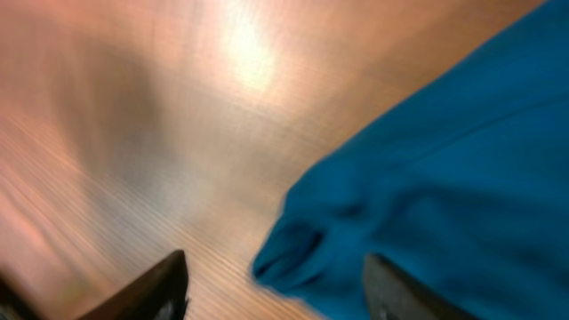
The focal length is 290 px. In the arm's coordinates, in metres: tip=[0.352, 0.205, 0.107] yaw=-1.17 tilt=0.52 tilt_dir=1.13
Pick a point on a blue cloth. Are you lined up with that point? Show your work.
Blue cloth: at (437, 194)
Going straight down, the gripper lands at: (340, 201)
Offset right in the image ≈ 0.059 m
Offset up in the image ≈ 0.012 m
Image right, in the arm's axes = (cos(yaw), sin(yaw)) = (cos(-1.17), sin(-1.17)) = (0.390, -0.921)
Image up, in the arm's axes = (-sin(yaw), cos(yaw)) = (0.921, 0.390)
Move = offset right * image right + offset up * image up = 0.059 * (0.390, -0.921) + 0.012 * (0.921, 0.390) = (0.034, -0.050) m
Target = tip + move = (0.352, 0.205) + (0.034, -0.050) = (0.386, 0.155) m
Length of the move = sqrt(0.034^2 + (-0.050)^2) = 0.060 m
Lined up (within 0.02 m)? 0.060 >= 0.02, so no
